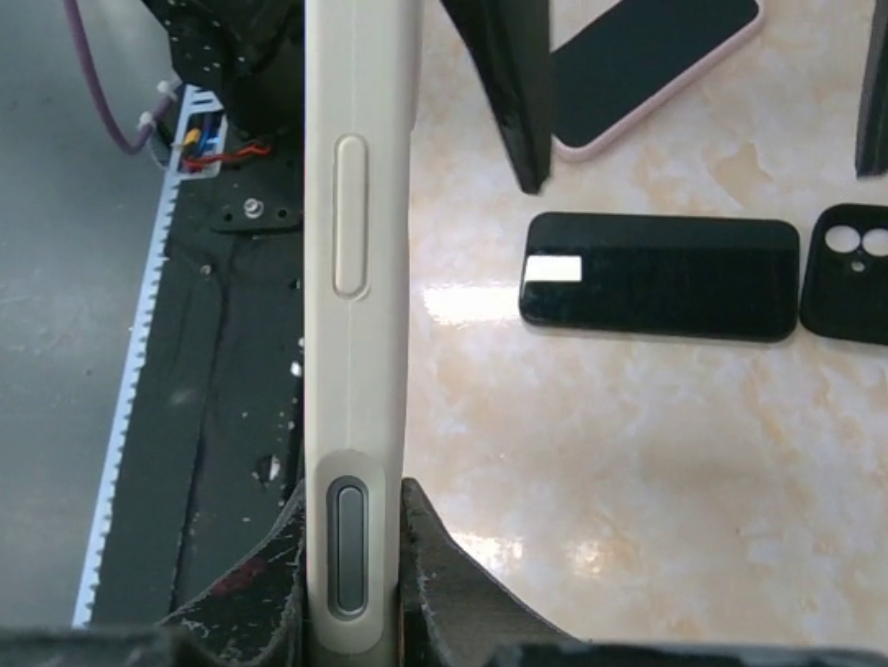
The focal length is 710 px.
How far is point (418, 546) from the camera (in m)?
0.105
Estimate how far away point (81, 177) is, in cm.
54.4
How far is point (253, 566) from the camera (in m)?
0.098
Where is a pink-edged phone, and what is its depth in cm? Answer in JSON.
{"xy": [652, 41], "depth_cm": 44.1}
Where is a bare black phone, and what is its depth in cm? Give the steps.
Position in the image: (628, 274)
Edges: (524, 271), (797, 282)
Size in pixels = √((797 - 524)² + (282 - 271)²) = 273 px
Actual size ≈ 14.6 cm
Depth = focal length × actual size / size in pixels = 710 × 14.6 / 273 = 38.0 cm
